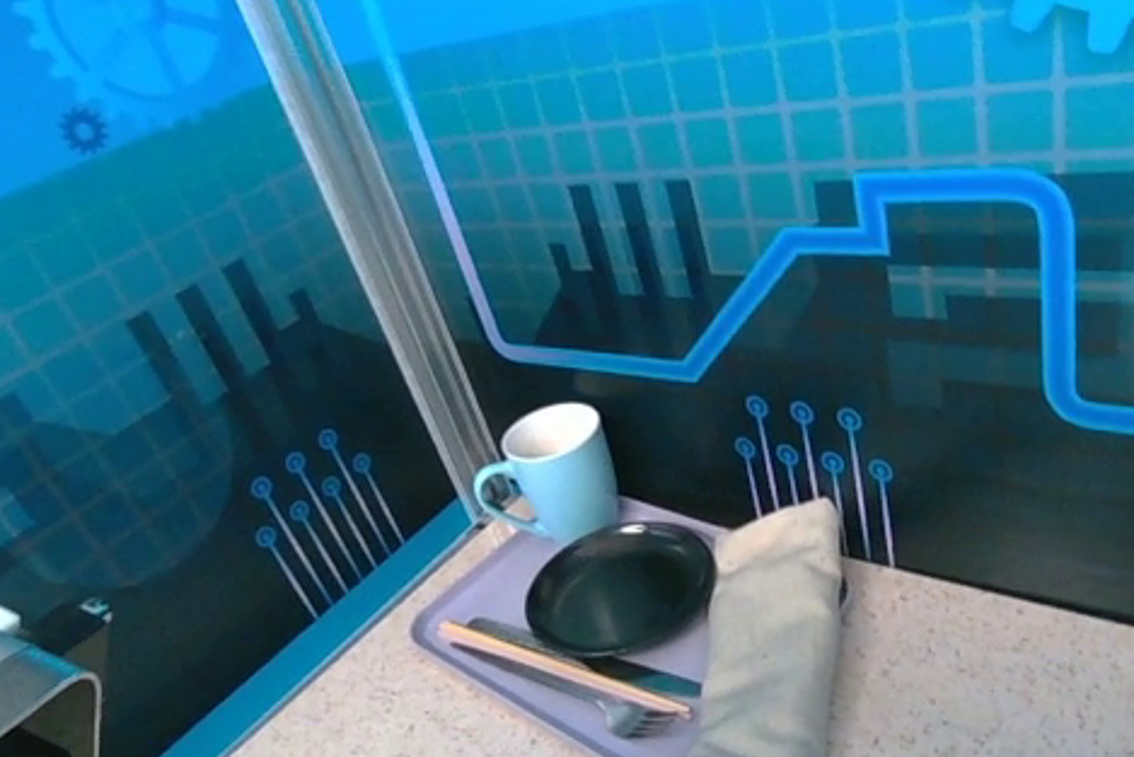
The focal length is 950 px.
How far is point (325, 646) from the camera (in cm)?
81.9
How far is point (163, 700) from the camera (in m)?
0.76
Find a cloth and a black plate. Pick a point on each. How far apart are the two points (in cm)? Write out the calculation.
Cloth: at (774, 627), depth ≈ 63.8 cm
Black plate: at (620, 591), depth ≈ 74.1 cm
Difference in the image plane ≈ 10.4 cm
Depth difference = 74.1 − 63.8 = 10.3 cm
Straight-line distance = √(difference in the image plane² + depth difference²) = √(10.4² + 10.3²) = 14.6 cm
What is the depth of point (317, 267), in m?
0.80
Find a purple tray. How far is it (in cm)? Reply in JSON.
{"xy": [492, 591], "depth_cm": 79.5}
